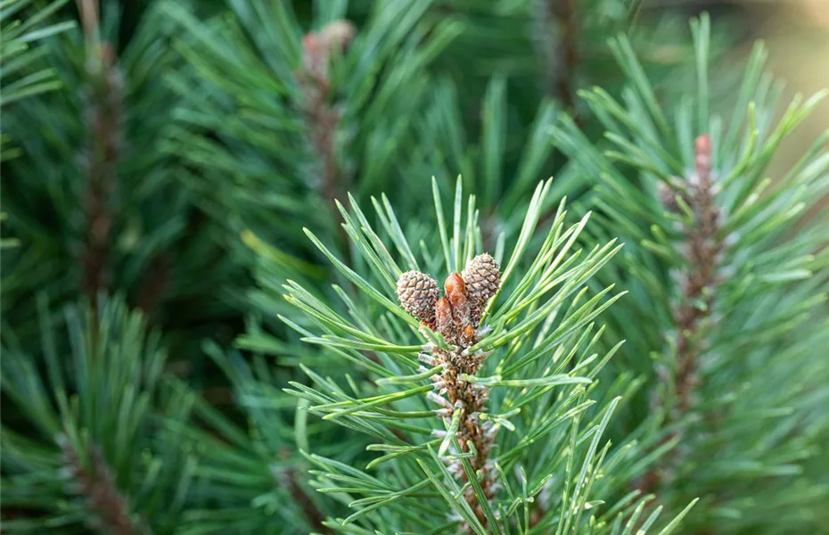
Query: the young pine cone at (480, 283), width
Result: About 1.0 cm across.
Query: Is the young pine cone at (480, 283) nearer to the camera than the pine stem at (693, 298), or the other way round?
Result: The nearer one is the young pine cone.
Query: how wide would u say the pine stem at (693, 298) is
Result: roughly 1.1 cm
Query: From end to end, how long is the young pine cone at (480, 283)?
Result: 2.1 cm or so.
